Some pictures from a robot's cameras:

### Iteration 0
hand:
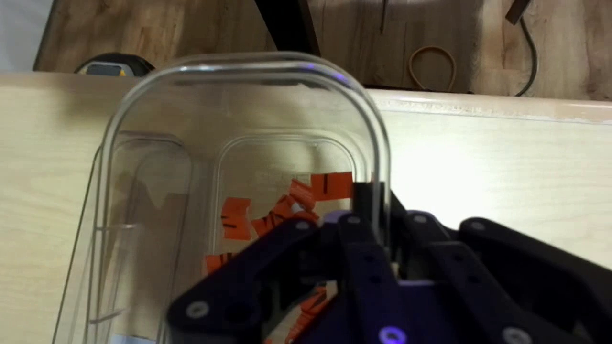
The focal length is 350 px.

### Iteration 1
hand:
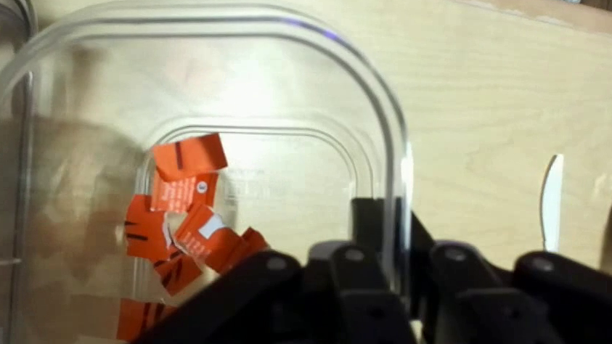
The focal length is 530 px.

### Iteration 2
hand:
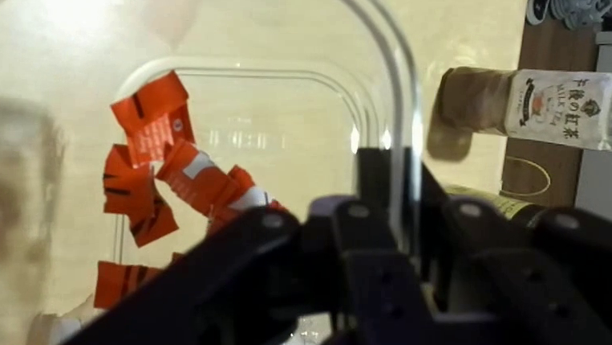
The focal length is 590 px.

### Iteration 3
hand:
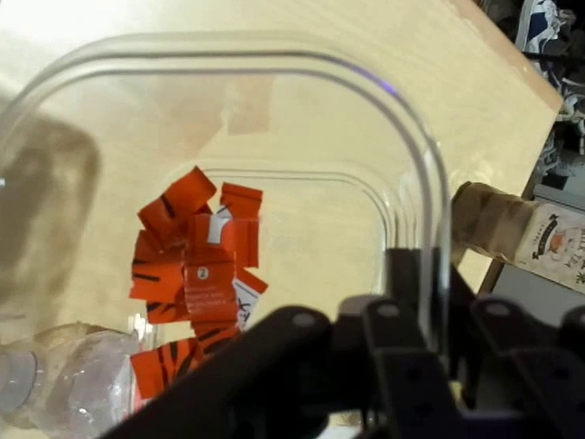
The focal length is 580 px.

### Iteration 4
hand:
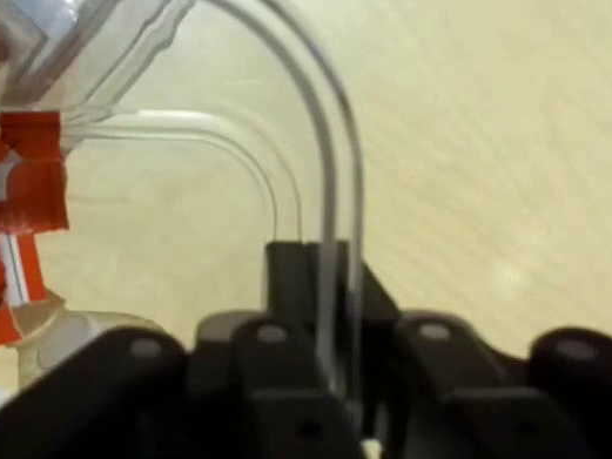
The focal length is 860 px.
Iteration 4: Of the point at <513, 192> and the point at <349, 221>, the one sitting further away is the point at <513, 192>.
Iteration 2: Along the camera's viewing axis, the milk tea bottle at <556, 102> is 47.1 cm out.
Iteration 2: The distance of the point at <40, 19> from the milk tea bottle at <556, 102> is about 38.4 cm.
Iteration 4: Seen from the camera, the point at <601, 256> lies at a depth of 46.2 cm.
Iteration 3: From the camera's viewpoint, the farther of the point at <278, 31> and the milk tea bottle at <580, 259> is the milk tea bottle at <580, 259>.
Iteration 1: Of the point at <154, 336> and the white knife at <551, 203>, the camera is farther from the white knife at <551, 203>.
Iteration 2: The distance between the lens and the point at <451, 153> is 58.9 cm.
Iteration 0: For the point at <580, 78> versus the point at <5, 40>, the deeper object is the point at <5, 40>.
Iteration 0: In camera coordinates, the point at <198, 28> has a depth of 127.8 cm.
